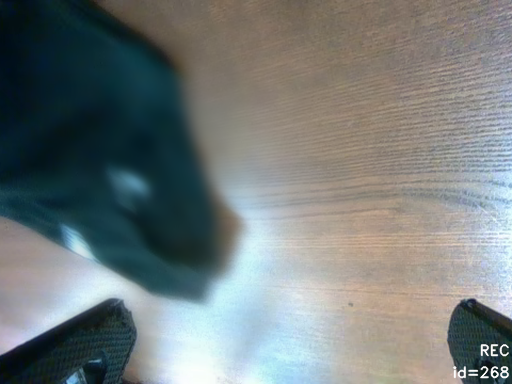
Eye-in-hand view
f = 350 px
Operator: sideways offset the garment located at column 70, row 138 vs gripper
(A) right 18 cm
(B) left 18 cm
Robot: (B)
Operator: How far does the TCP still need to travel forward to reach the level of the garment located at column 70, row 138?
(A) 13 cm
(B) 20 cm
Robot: (B)
